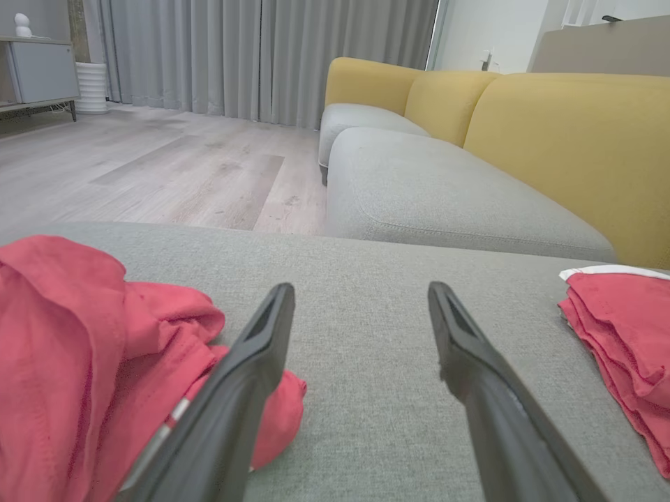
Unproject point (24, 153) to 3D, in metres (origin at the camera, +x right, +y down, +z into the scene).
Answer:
(-1.477, -0.465, 1.687)

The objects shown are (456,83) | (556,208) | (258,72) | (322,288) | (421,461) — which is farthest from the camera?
(258,72)

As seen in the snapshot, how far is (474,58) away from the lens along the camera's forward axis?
2.22 meters

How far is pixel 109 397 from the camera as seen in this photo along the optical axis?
12.6 cm

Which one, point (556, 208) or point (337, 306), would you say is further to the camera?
point (556, 208)

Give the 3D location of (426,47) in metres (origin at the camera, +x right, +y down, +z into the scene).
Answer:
(0.862, -1.928, 3.218)

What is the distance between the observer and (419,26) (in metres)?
3.14

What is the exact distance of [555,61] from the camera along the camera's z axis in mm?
1447

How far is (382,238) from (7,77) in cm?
241.1

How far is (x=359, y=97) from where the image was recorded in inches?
102.78

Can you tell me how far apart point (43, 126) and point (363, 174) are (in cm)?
240.0

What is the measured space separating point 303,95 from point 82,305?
356.9 cm

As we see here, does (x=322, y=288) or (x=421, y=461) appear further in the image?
(x=322, y=288)

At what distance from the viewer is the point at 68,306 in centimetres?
13.1

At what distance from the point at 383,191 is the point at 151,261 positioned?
0.47m

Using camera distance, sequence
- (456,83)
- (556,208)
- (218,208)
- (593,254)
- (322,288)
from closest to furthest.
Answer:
(322,288) < (593,254) < (556,208) < (218,208) < (456,83)

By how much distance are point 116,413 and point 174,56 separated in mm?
3781

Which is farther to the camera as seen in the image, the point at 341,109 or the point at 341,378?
the point at 341,109

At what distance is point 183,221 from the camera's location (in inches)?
49.32

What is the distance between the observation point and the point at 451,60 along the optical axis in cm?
261.8

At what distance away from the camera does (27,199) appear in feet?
4.13

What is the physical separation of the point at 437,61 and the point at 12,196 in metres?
3.05

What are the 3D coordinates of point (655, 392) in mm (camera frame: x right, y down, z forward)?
(194, 86, 183)
